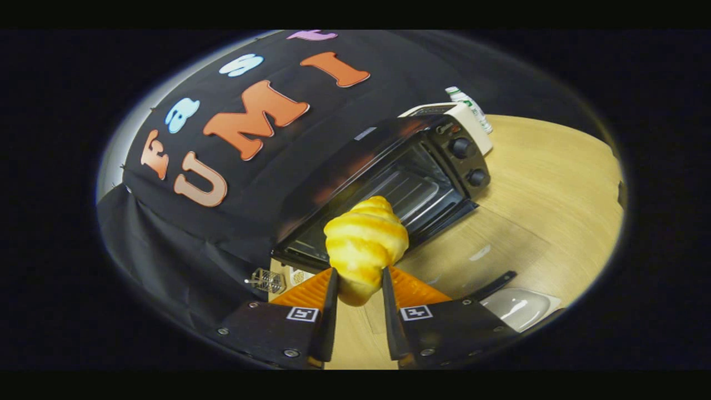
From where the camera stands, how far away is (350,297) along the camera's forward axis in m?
0.13

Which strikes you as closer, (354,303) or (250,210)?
(354,303)

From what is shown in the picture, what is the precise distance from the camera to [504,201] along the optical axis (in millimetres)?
225

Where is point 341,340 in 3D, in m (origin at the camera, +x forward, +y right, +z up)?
(0.248, -0.035, -0.285)

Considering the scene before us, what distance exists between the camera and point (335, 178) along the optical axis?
0.829ft

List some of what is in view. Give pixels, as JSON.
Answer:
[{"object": "tabletop", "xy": [544, 189]}, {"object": "toaster oven", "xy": [389, 183]}]

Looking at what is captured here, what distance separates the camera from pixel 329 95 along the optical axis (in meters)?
0.57

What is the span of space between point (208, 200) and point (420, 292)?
0.96 m

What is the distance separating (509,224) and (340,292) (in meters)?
0.25

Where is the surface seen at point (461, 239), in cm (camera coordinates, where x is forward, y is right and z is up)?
(25.0, 15.8, -5.7)

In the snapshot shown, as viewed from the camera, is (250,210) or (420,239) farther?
(250,210)

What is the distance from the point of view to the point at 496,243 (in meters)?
0.20

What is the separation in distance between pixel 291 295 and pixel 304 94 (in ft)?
2.40

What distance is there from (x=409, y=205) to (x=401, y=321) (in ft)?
0.79

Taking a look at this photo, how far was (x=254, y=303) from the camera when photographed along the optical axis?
0.227 ft

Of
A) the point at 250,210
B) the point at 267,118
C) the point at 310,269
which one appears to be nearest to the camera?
the point at 310,269

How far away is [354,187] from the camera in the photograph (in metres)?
0.22

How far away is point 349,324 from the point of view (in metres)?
0.27
